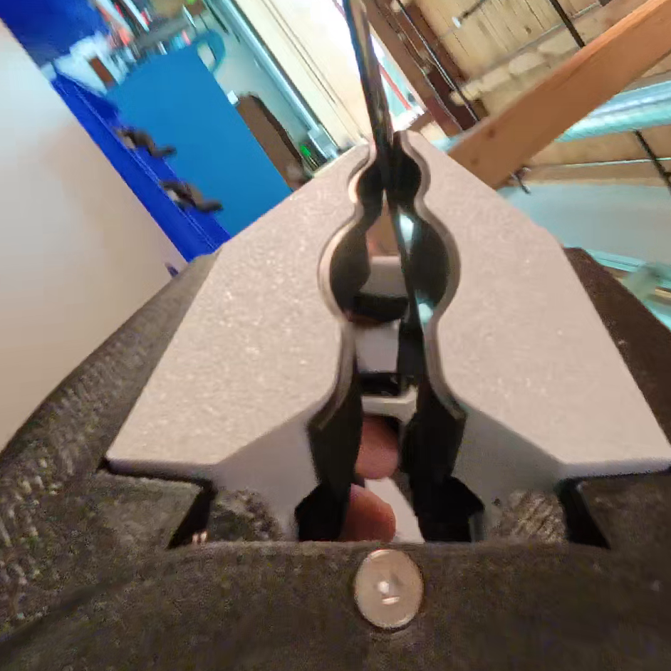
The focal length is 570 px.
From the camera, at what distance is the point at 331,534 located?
181 millimetres

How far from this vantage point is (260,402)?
7.6cm

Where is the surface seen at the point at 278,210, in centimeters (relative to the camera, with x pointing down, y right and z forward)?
(-2.4, -1.0, 10.4)

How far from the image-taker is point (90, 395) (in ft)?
0.259

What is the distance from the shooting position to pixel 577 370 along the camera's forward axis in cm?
7.5

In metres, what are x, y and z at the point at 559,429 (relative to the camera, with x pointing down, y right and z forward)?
(0.010, 0.026, 0.069)

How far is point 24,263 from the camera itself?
0.323 metres

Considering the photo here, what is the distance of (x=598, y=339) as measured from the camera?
0.077 metres

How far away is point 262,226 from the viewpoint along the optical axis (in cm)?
10.1

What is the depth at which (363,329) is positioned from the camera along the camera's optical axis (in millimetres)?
286

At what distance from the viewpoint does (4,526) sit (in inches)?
2.70
